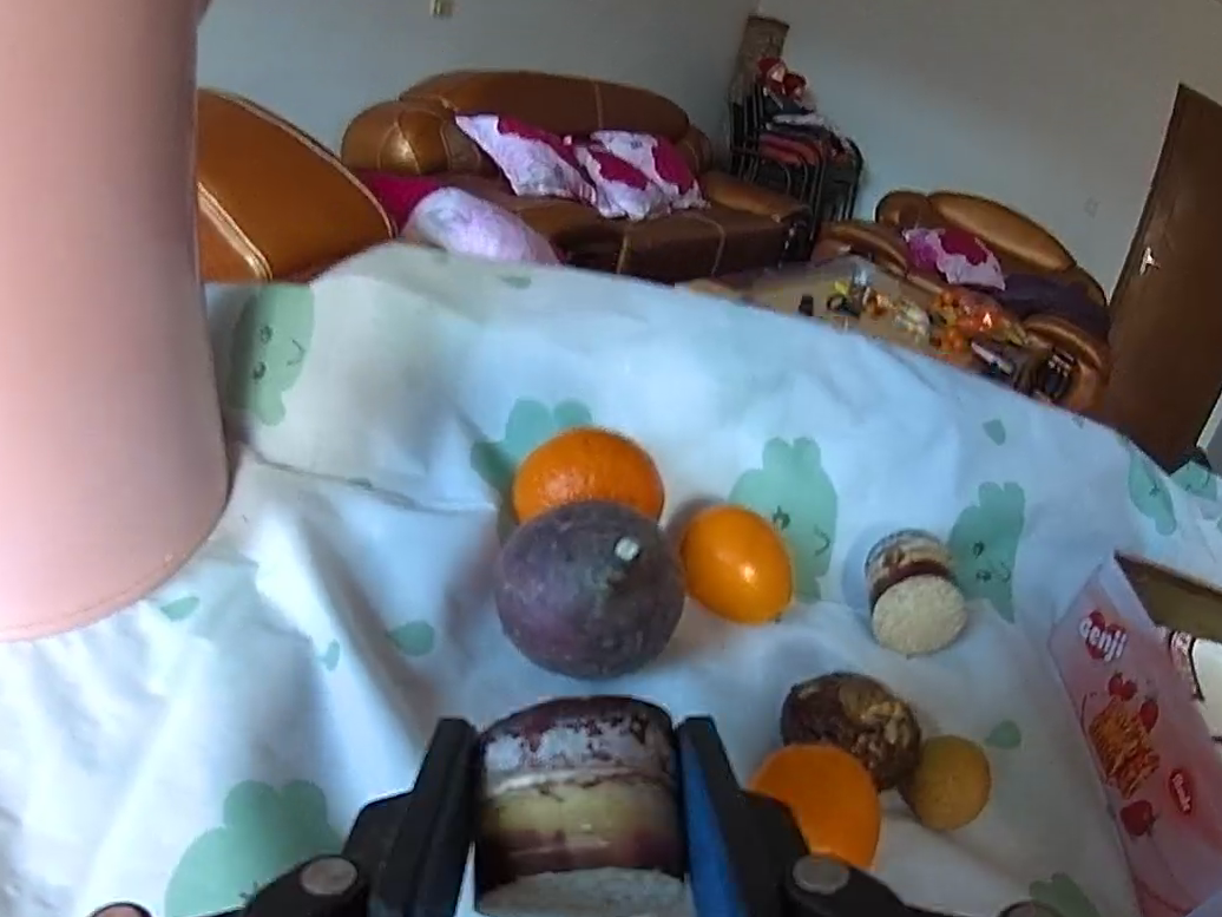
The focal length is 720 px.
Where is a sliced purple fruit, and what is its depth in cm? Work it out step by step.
Location: (578, 812)
Edge pixels: (483, 807), (676, 807)
Apparent size = 676 − 483 = 193 px
Actual size ≈ 2.8 cm
Depth = focal length × actual size / apparent size = 720 × 2.8 / 193 = 10.4 cm
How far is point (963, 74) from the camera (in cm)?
304.5
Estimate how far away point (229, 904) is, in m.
0.12
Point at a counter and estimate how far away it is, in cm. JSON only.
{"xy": [6, 812], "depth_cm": 12.7}
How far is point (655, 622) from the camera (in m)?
0.18
